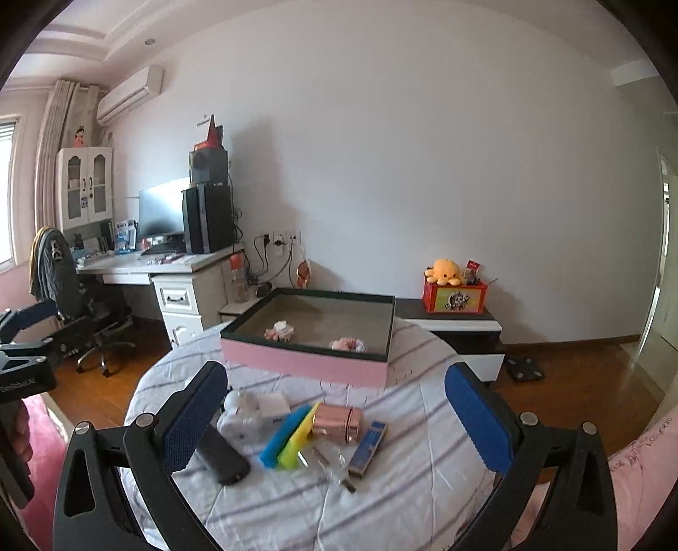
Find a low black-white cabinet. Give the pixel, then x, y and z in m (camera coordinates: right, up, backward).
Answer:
(448, 326), at (0.553, -0.173, -1.169)

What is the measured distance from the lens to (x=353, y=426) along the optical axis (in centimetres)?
25.5

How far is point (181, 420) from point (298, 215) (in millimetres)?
1488

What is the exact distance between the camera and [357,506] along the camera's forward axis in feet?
0.610

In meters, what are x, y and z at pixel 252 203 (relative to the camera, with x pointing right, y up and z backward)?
(-0.499, 0.533, -1.480)

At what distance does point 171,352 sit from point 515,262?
5.657ft

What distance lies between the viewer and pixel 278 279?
63.03 inches

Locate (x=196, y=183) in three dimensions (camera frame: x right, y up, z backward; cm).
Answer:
(-74.5, 58.2, -119.1)

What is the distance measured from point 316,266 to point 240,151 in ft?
2.886

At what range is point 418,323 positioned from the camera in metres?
1.212

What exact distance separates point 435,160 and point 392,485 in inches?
58.00

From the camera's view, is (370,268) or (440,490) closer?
(440,490)

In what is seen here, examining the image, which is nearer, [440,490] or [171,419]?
[171,419]

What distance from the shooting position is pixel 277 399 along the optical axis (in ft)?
1.047

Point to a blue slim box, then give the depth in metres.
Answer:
(367, 444), 0.251 metres

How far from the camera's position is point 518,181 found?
46.30 inches

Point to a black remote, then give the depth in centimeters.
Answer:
(223, 459), 22.4 centimeters

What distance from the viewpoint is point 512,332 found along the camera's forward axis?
1.479 metres

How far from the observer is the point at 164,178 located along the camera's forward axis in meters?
1.513

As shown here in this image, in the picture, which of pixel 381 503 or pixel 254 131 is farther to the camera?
pixel 254 131
